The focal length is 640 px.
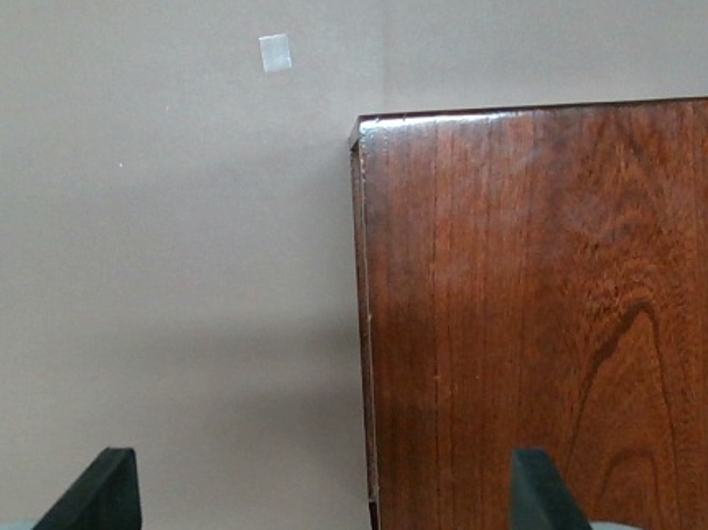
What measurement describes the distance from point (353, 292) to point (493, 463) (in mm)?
230

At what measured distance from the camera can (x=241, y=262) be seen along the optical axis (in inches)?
22.37

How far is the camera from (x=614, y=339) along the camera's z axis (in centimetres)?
37.7

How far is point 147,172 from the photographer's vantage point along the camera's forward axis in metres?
0.55

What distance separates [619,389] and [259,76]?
37.4 centimetres

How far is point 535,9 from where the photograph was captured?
0.55 m

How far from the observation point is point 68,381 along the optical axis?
575 mm

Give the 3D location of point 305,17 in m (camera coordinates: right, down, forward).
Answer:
(-0.042, -0.212, 0.543)

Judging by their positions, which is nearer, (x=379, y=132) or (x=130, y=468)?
(x=130, y=468)

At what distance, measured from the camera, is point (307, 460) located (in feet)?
1.96

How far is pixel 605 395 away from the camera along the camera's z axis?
0.38 metres

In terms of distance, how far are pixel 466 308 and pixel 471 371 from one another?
0.123 ft

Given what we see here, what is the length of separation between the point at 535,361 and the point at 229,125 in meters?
0.33

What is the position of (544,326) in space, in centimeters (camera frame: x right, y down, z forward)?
(11.0, 3.6, 37.4)

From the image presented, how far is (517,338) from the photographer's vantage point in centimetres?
37.4

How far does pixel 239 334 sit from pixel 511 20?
36.4cm

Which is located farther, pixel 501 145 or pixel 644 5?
pixel 644 5

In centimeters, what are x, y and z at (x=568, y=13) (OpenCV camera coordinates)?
(18.4, -21.5, 55.4)

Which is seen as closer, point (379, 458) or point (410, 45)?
point (379, 458)

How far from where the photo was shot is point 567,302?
1.223 ft

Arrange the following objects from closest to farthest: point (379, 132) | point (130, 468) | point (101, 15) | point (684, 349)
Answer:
point (130, 468), point (379, 132), point (684, 349), point (101, 15)

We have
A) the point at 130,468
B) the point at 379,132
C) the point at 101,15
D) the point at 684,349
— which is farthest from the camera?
the point at 101,15

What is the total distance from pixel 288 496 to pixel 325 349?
0.482 feet
